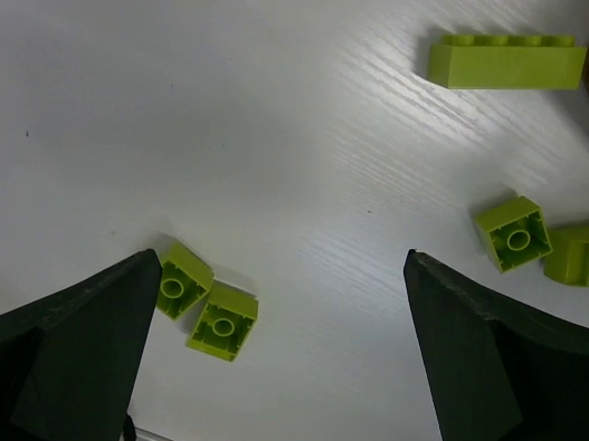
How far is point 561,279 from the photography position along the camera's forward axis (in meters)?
0.259

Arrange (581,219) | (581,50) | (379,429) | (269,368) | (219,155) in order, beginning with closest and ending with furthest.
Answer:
(581,50) < (219,155) < (581,219) < (269,368) < (379,429)

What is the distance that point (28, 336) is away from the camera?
0.080 meters

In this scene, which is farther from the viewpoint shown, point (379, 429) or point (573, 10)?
point (379, 429)

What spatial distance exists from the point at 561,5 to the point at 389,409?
27.5 centimetres

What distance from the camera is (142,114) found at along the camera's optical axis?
0.753ft

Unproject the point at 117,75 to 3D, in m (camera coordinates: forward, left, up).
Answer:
(0.221, 0.090, 0.074)

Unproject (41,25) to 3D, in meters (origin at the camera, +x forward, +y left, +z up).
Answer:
(0.211, 0.124, 0.096)

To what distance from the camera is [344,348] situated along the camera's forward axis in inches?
11.64

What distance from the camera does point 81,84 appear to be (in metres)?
0.223

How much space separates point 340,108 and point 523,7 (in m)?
0.103

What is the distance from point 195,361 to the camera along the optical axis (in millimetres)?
297

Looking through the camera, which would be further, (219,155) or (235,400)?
(235,400)

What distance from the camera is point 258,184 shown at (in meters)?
0.247

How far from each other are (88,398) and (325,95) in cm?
17.6

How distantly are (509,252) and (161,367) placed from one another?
0.765 ft

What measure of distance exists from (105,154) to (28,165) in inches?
1.72

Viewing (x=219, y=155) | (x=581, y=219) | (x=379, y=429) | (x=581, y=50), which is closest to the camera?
(x=581, y=50)

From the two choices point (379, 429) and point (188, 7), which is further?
point (379, 429)

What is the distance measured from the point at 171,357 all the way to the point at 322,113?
18.9cm

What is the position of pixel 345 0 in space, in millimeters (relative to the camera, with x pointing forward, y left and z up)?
(209, -25, 107)

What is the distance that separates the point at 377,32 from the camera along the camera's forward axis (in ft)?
0.706

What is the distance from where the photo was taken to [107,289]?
111 millimetres
